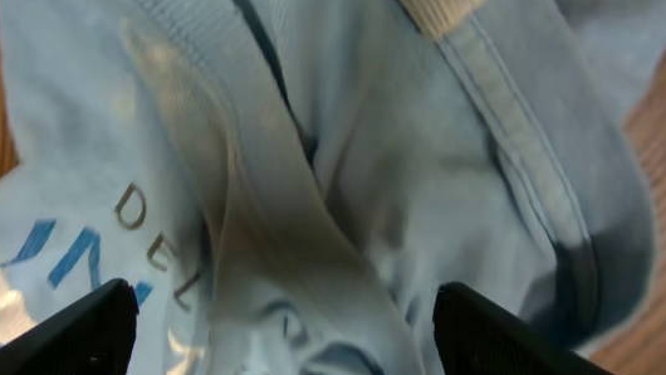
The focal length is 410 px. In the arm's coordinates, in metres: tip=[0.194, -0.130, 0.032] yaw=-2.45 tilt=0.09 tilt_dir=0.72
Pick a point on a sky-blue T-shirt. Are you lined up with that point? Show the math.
Sky-blue T-shirt: pixel (300, 155)
Spot straight below the gripper: (293, 226)
Error right in the image ≈ 0.002 m
Error up in the image ≈ 0.022 m
Image right, in the arm's axes = (cos(yaw), sin(yaw)) = (cos(-2.45), sin(-2.45)) = (-0.770, -0.638)
Image up, in the arm's axes = (-sin(yaw), cos(yaw)) = (0.638, -0.770)
Move = error right * image right + error up * image up = 0.002 * (-0.770, -0.638) + 0.022 * (0.638, -0.770) = (0.012, -0.018) m
Goal = tip + move = (0.194, -0.130) + (0.012, -0.018) = (0.206, -0.148) m
Length of the move = sqrt(0.012^2 + (-0.018)^2) = 0.022 m
Lined up (within 0.02 m)? 0.022 >= 0.02, so no
